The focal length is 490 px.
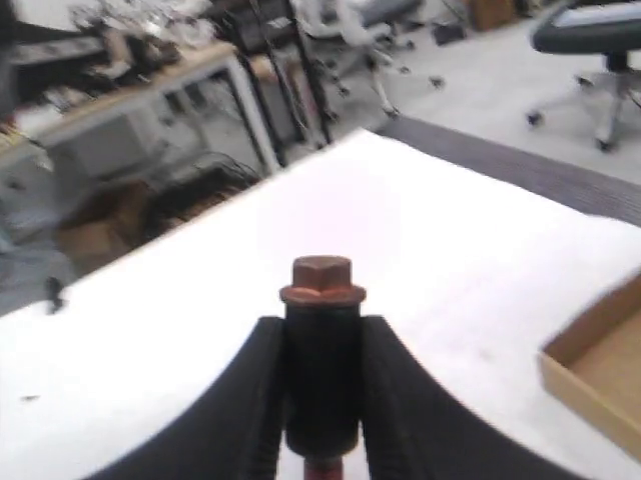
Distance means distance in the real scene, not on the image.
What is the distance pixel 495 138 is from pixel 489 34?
1274 millimetres

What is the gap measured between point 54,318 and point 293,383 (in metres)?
0.657

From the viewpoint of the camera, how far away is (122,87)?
5.425ft

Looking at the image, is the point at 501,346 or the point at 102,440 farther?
the point at 102,440

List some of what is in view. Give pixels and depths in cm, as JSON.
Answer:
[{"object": "sleeved bolt", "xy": [323, 284], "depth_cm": 10.9}]

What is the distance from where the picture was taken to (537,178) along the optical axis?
0.577m

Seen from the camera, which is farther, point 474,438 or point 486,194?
point 486,194

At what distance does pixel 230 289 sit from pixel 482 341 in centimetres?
29.8

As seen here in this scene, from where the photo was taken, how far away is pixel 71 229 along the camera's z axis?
1.900 metres

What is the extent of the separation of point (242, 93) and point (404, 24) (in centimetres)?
195.4

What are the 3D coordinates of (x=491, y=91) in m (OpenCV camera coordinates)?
(0.802, -0.594, 2.326)

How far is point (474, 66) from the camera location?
2.630 metres

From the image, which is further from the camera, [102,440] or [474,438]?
[102,440]

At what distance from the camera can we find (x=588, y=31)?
1.546 m

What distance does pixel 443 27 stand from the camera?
3184 mm

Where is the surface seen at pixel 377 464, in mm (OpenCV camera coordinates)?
(11, 47, 94)

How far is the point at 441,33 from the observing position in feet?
10.297

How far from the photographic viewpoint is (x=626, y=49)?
150.0cm
